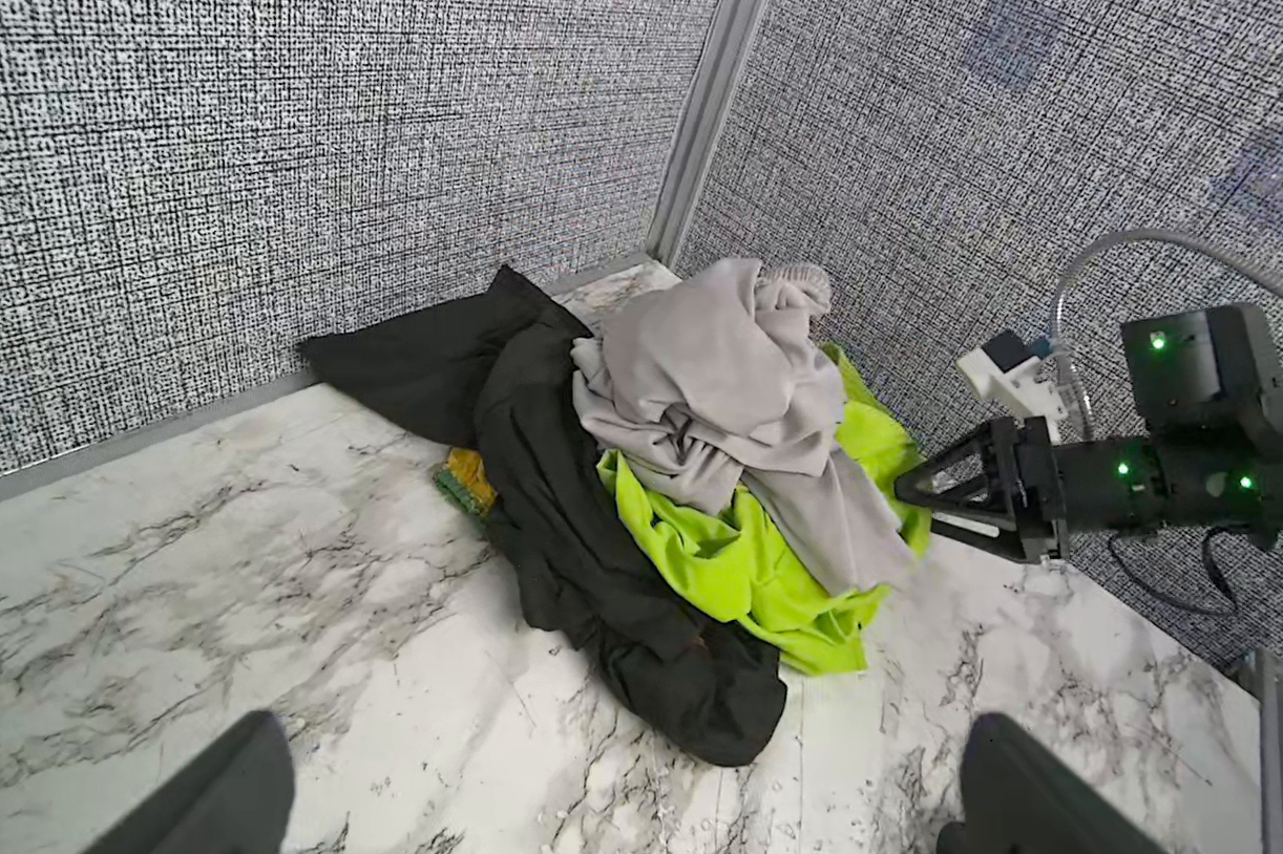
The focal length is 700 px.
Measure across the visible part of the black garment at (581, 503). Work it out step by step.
Actual span ≈ 43.2 cm
Opposite edges: (419, 311), (772, 731)
Apparent span = √((772 - 419)² + (731 - 311)²) = 549 px
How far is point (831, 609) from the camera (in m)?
0.461
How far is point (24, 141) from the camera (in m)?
0.388
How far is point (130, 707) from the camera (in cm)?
35.8
